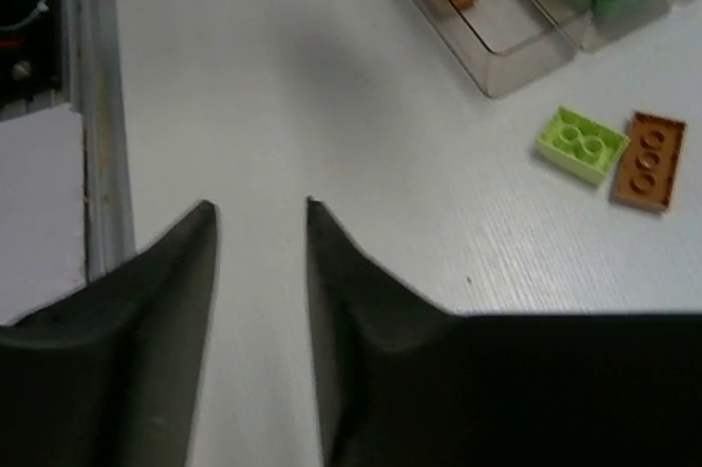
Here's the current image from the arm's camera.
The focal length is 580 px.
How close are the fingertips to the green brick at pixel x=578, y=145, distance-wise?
30.7 centimeters
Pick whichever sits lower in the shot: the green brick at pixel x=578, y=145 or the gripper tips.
the gripper tips
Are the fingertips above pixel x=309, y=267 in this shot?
yes
